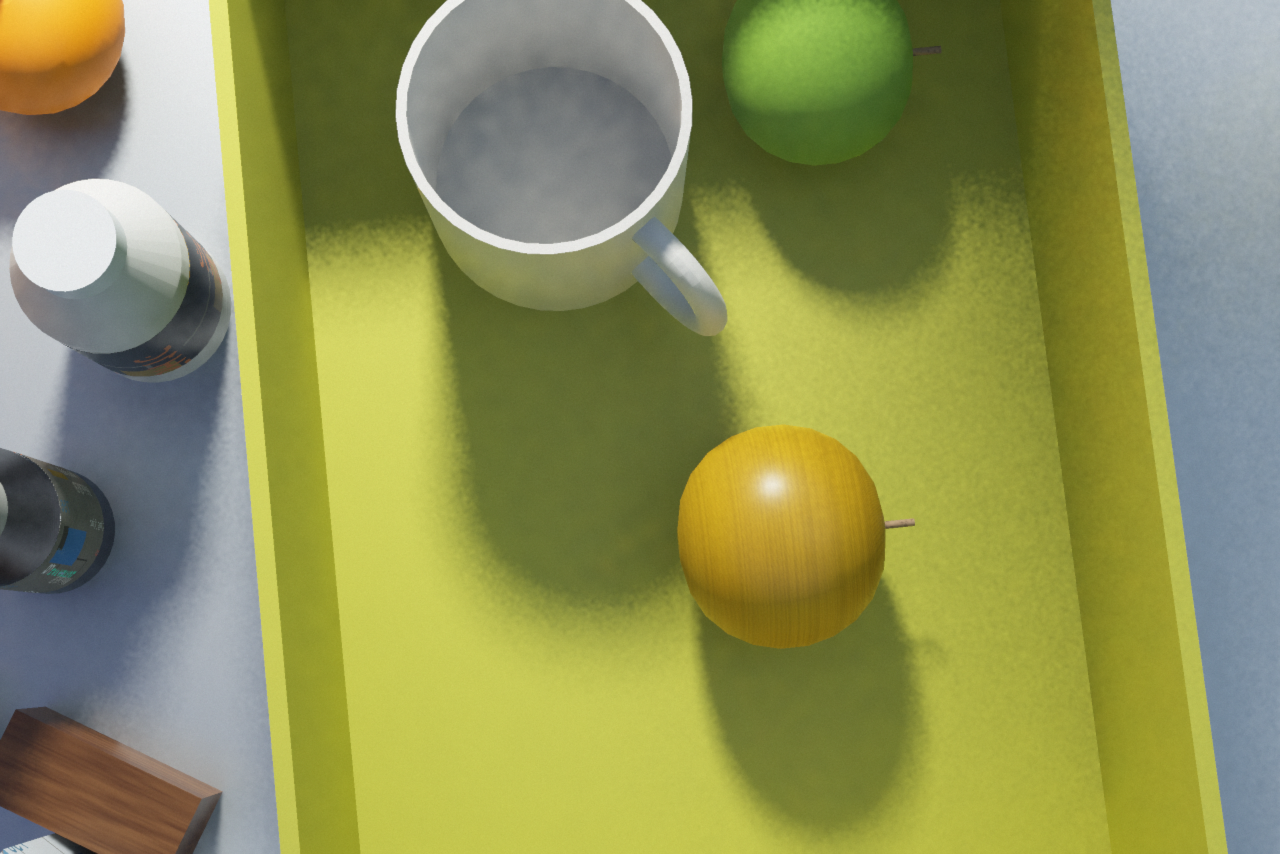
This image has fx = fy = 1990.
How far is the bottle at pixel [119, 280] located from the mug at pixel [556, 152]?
about 0.166 m
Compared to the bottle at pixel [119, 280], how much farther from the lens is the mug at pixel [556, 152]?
about 0.096 m
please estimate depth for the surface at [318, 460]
about 0.661 m
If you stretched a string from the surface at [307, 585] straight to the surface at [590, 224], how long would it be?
about 0.163 m
